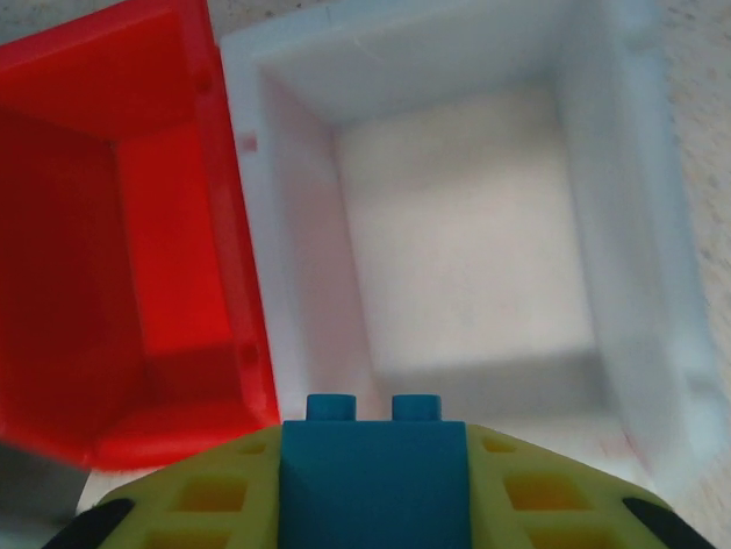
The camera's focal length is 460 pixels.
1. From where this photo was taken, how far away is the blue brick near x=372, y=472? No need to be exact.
69mm.
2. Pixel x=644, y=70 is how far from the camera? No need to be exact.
115mm.
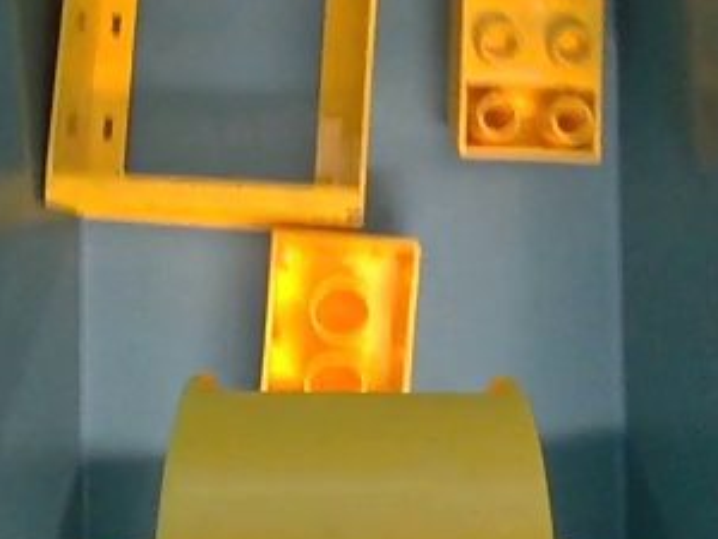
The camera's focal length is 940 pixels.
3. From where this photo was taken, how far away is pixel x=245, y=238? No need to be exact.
219mm.
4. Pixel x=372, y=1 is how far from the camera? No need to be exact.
192mm.
